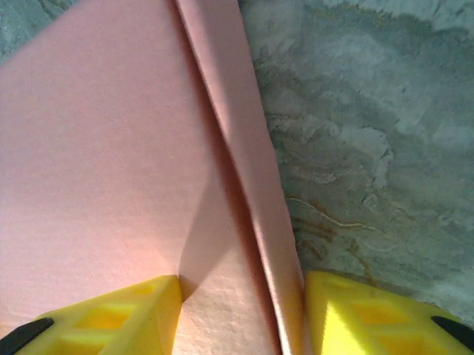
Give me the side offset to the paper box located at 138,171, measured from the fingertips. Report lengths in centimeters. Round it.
left: 3 cm
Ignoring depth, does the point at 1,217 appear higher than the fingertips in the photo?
yes
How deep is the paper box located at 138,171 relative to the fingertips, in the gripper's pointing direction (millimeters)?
15 mm
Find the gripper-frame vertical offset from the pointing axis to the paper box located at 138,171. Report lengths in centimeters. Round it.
up: 3 cm
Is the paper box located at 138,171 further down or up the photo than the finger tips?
up
